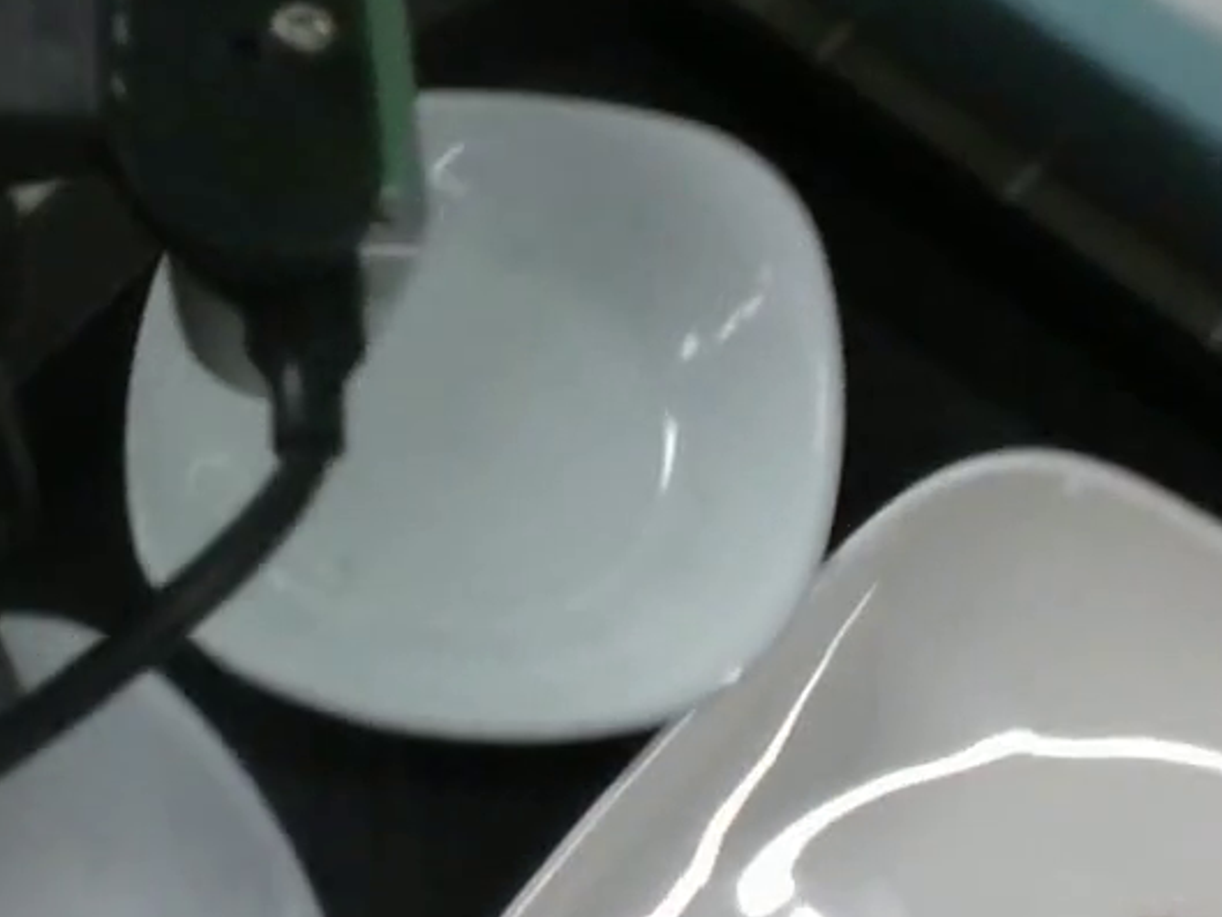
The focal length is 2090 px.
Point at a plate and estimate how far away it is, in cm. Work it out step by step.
Location: (537, 580)
Endpoints: (451, 737), (703, 127)
Span in the image = sqrt((703 - 451)**2 + (737 - 127)**2) = 660 px
True span ~ 12.3 cm
Depth = focal length * true span / span in the image = 2090 * 12.3 / 660 = 39.0 cm
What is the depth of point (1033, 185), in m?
0.410
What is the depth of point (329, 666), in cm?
36.3
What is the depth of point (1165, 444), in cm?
38.8
